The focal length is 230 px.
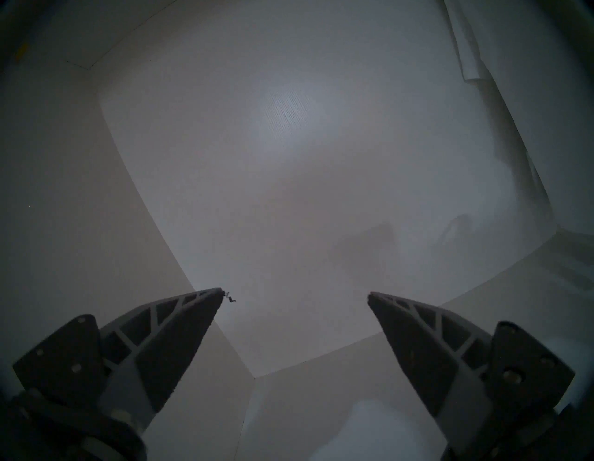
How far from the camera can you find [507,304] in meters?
0.436

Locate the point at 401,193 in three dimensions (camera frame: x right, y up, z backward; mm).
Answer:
(232, 84, -481)

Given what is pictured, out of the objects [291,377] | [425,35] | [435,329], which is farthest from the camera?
[291,377]

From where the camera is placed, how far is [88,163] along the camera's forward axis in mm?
388

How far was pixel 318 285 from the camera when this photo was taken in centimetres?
54.2

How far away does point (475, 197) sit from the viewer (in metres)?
0.476

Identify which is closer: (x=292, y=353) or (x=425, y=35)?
(x=425, y=35)

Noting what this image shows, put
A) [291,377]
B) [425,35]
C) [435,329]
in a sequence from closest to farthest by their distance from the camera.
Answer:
1. [435,329]
2. [425,35]
3. [291,377]

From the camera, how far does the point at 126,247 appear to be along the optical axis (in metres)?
0.419

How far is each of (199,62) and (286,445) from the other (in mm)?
833

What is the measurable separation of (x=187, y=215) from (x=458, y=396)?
55.8 centimetres

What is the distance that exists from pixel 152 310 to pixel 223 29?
1.902 feet

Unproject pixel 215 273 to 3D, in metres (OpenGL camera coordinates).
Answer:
(-0.200, -0.103, -0.547)

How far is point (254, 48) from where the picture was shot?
1.382 ft

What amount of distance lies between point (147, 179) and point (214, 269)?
0.883ft

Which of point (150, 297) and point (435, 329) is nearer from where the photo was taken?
point (435, 329)

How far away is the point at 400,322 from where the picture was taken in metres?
0.085

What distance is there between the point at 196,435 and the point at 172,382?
47.2 centimetres

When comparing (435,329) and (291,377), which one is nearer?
(435,329)

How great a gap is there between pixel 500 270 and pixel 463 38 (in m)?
0.583

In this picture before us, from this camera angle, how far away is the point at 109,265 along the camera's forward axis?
1.203 ft

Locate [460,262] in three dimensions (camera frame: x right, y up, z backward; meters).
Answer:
(0.403, -0.075, -0.513)

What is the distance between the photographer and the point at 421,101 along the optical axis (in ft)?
1.428
